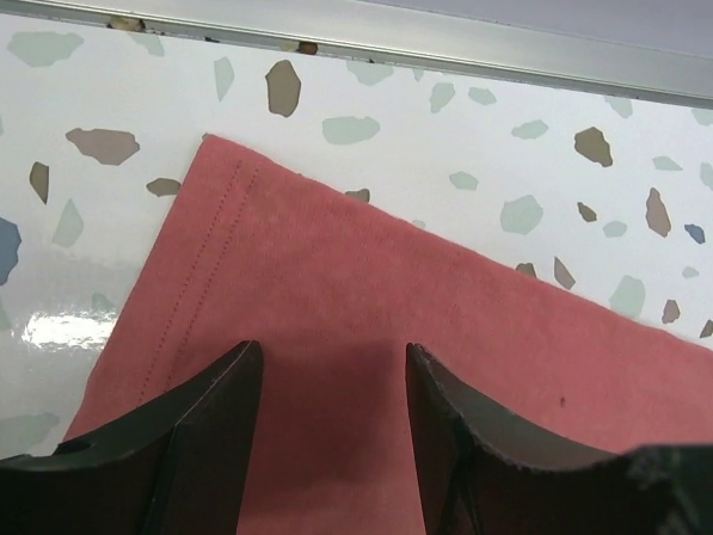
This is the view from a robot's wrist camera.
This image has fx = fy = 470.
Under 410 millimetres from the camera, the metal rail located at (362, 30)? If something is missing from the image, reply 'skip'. Yes
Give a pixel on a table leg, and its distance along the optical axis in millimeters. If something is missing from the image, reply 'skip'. skip
